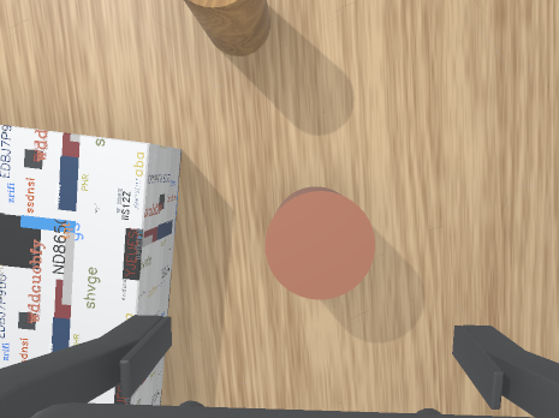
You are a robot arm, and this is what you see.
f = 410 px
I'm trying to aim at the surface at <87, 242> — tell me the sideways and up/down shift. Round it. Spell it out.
Left by eleven centimetres / up by one centimetre.
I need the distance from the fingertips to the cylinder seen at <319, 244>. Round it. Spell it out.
Eight centimetres.
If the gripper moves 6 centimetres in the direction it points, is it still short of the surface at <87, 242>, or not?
Yes.
